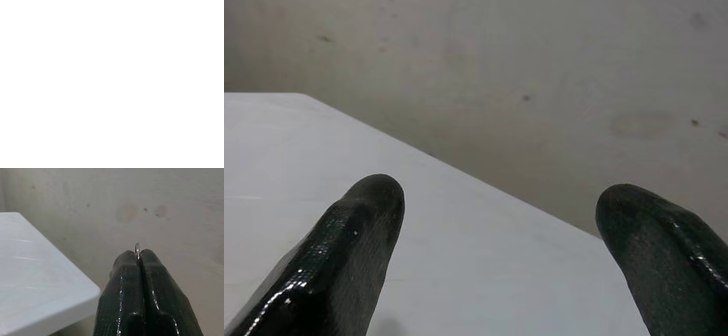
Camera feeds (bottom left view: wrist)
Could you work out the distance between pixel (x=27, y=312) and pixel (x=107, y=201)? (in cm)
~33.2 cm
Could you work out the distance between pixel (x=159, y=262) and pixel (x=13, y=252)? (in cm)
~48.6 cm
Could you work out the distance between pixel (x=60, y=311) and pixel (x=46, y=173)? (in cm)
~73.7 cm
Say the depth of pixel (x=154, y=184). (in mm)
~350 mm
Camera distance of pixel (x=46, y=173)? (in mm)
~827 mm
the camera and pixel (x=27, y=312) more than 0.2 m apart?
yes
